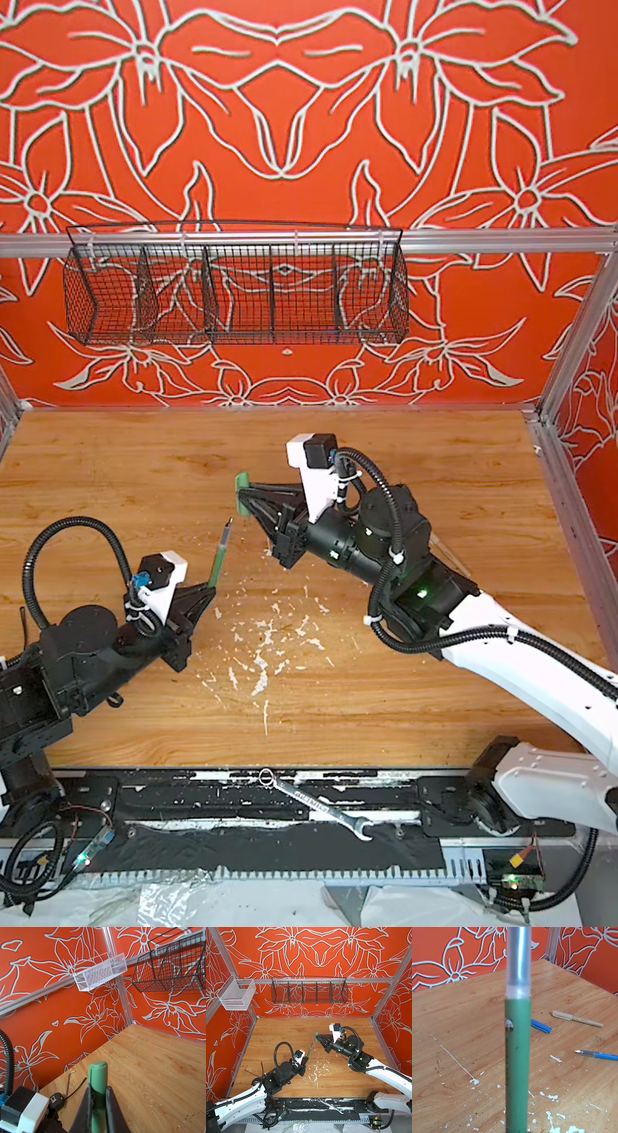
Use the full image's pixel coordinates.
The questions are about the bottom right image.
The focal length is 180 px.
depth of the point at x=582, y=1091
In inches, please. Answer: 13.5
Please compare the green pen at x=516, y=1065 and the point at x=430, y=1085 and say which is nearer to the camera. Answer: green pen at x=516, y=1065
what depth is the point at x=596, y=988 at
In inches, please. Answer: 26.0
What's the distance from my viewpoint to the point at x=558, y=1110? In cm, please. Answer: 31.1
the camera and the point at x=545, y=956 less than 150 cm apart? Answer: yes
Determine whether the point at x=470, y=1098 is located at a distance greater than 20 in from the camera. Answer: no
